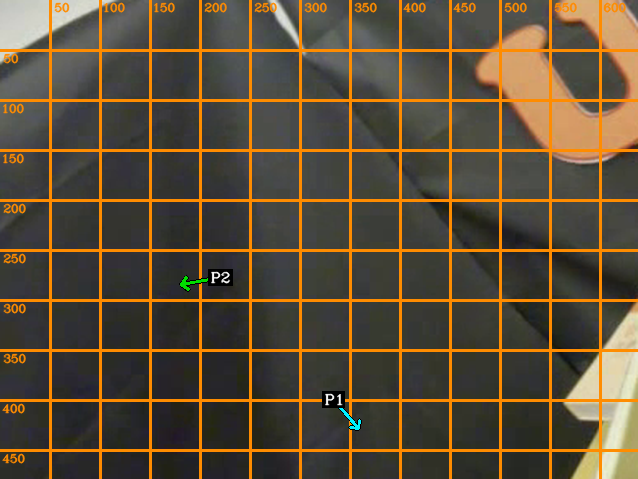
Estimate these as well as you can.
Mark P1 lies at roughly 92 centimeters from the camera.
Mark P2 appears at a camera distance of 97 centimeters.
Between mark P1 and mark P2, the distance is 44 centimeters.
